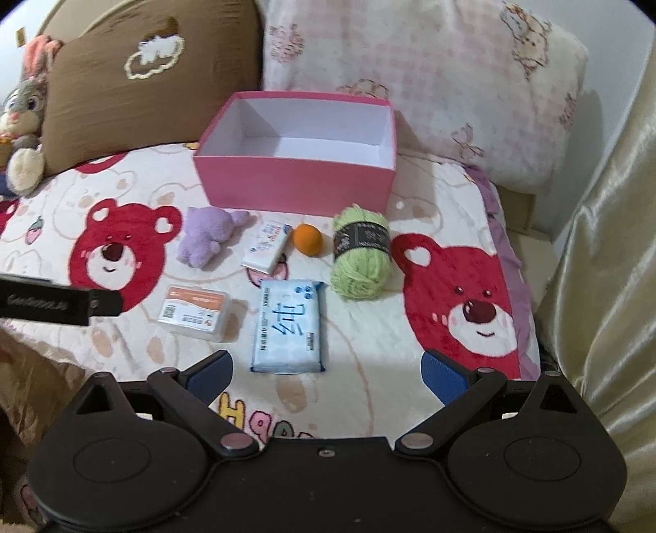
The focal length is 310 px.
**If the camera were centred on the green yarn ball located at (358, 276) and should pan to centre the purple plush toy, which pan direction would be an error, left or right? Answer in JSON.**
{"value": "right"}

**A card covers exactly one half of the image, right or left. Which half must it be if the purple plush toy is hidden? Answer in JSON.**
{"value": "left"}

